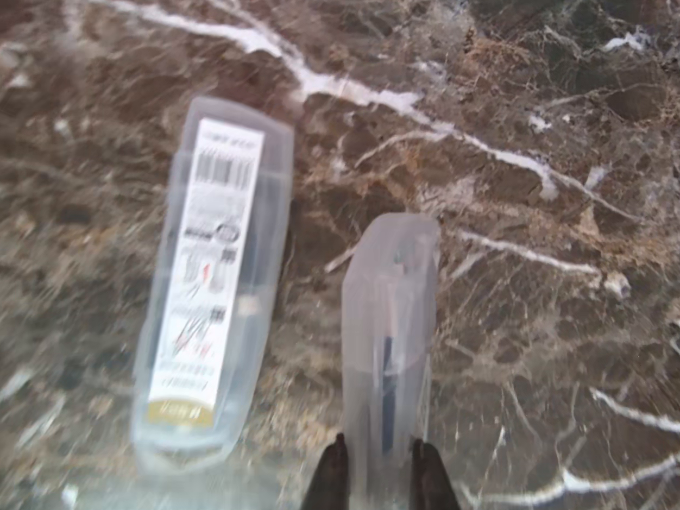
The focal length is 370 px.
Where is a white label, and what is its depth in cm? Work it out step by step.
Location: (226, 155)
Endpoints: (171, 268), (237, 281)
Apparent size = sqrt((237 - 171)^2 + (281 - 268)^2) = 67 px
Physical size ≈ 2.5 cm
Distance = focal length * physical size / apparent size = 370 * 2.5 / 67 = 13.8 cm
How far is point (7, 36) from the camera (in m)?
0.14
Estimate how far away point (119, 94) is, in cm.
15.3
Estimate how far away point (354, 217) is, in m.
0.17
